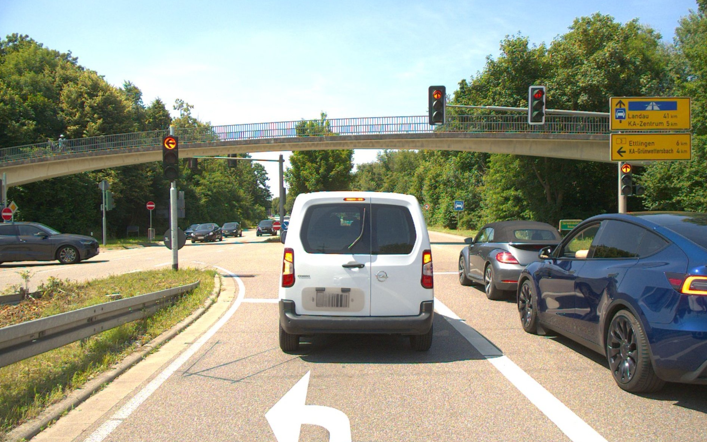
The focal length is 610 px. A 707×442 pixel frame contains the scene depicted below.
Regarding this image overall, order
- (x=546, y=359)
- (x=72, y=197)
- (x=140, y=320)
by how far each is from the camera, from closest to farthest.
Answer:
(x=546, y=359) < (x=140, y=320) < (x=72, y=197)

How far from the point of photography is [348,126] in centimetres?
4005

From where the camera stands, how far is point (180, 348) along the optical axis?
23.8ft

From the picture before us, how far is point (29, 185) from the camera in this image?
160 feet

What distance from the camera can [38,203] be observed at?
49.3 metres

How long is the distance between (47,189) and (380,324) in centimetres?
4983

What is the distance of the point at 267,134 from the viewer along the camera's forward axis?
38.6m

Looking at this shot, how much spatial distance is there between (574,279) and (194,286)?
7.54 meters

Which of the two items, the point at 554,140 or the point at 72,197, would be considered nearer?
the point at 554,140

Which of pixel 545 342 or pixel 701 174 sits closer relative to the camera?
pixel 545 342

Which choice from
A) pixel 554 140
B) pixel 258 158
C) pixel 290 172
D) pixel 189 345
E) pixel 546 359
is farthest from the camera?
pixel 290 172

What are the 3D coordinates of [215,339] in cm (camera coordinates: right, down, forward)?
(-175, 143, 775)

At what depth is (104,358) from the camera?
6.23 m

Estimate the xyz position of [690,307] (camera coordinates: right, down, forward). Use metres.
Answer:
(2.70, 0.66, 4.85)

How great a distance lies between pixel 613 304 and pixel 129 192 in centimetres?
5988

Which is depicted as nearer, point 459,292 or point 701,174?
point 459,292

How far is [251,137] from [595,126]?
2132 cm

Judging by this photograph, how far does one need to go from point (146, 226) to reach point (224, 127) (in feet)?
118

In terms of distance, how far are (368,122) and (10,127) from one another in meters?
32.2

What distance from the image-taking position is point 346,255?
662cm

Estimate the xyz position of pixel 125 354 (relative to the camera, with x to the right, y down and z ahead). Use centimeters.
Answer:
(-242, 136, 649)

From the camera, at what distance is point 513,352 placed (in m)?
6.97

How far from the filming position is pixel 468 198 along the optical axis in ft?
188
